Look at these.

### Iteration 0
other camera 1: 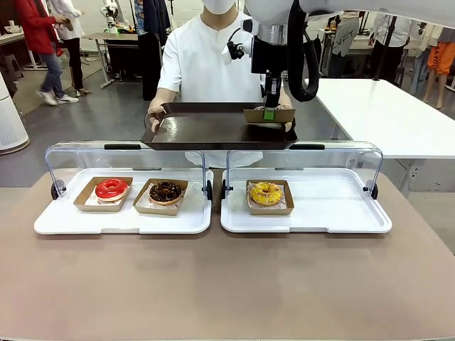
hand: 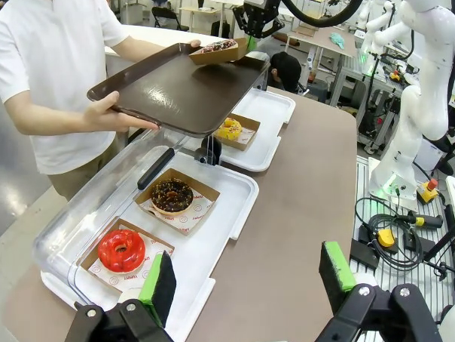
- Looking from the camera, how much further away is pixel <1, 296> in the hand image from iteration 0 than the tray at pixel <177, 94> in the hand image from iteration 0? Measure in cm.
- 49.4cm

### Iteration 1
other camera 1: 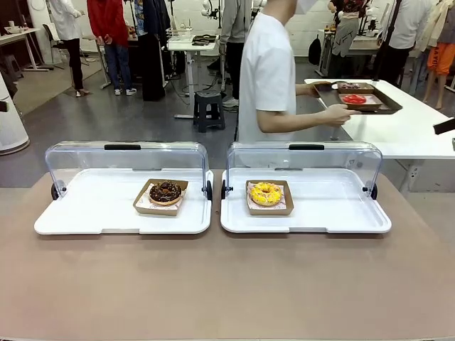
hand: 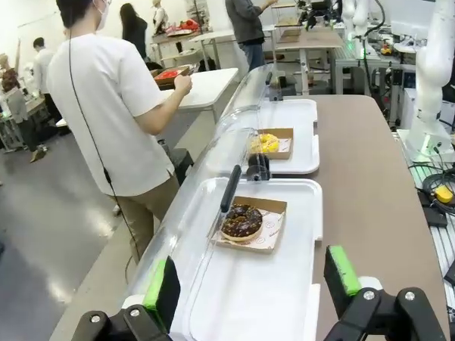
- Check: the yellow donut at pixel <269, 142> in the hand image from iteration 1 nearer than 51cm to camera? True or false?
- False
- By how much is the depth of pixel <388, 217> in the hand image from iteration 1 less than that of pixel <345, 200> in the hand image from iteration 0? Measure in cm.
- 15.7cm
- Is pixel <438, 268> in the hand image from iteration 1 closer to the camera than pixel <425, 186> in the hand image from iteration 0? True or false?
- True
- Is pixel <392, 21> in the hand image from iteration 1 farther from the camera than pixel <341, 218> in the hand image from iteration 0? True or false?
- True
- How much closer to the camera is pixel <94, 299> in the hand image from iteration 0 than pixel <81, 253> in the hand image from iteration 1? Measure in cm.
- 134.3cm
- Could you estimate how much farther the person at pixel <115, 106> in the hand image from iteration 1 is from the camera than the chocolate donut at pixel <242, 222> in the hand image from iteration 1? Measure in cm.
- 18.9cm
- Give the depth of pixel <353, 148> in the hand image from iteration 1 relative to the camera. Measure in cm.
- 74.2cm
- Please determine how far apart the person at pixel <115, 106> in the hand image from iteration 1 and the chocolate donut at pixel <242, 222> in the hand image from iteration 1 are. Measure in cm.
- 49.4cm
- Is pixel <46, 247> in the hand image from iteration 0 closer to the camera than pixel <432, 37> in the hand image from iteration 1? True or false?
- True
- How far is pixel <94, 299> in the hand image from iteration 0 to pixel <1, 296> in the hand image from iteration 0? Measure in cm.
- 129.3cm
